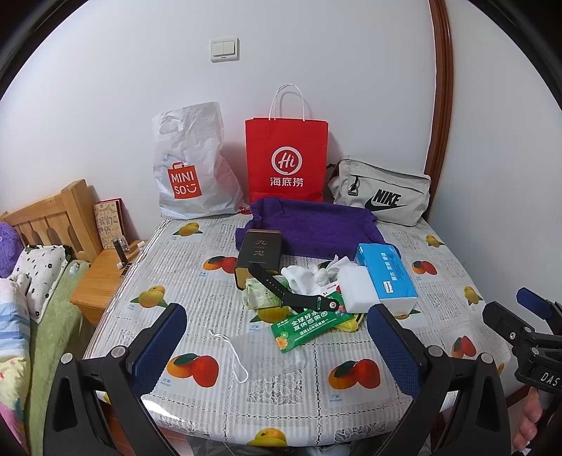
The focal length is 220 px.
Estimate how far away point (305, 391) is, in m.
0.250
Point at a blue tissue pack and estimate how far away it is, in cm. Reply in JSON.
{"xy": [393, 284], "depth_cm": 34.3}
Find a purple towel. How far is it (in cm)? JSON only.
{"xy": [317, 230], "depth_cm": 57.1}
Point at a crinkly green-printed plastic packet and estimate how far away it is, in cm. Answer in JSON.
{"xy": [299, 328], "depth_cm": 31.5}
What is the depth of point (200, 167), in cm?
49.2
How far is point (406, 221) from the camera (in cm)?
61.3
